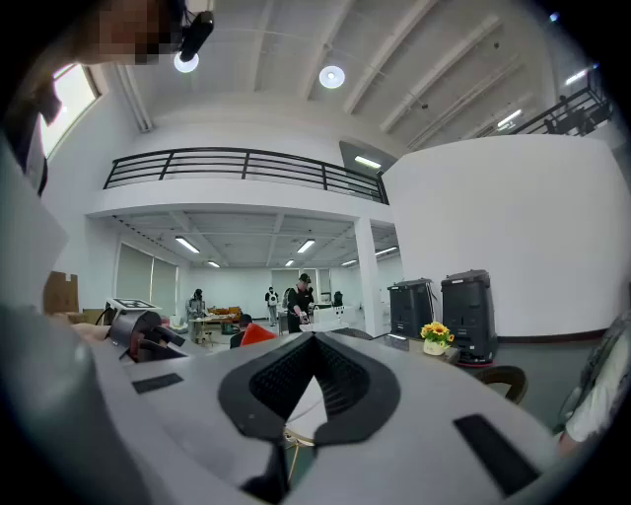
<question>Kindly provide the distance between the surface at (434, 236) and the surface at (296, 145). I need it in m.</question>
<answer>approx. 3.26 m</answer>
<question>Checking: how far is the surface at (296, 145) from my camera right now (m)?</question>
<answer>approx. 2.78 m</answer>
<question>farther from camera: the surface at (434, 236) than the surface at (233, 257)? (yes/no)</question>
<answer>no</answer>
<question>Which is nearer to us in this shot, the surface at (346, 163) or the surface at (299, 138)?</question>
<answer>the surface at (299, 138)</answer>
<question>What distance separates the surface at (393, 154) from the camera (m)?</question>
<answer>approx. 3.96 m</answer>
<question>How much is the distance from the surface at (233, 257) to the surface at (299, 138) (m)?</question>
<answer>approx. 4.37 m</answer>
